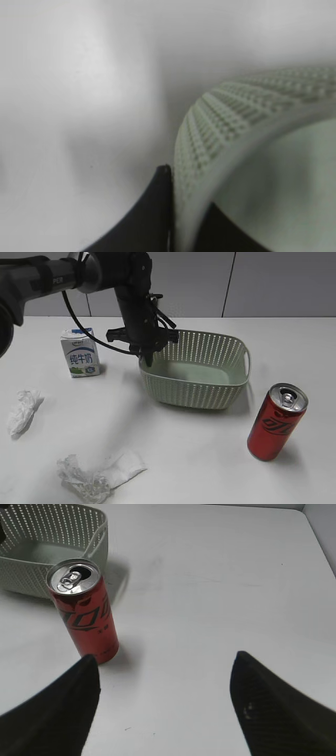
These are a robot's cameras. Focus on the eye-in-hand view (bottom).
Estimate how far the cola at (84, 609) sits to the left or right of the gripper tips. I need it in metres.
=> 0.081 metres to the left
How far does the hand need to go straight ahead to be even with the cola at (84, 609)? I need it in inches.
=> roughly 5.8 inches
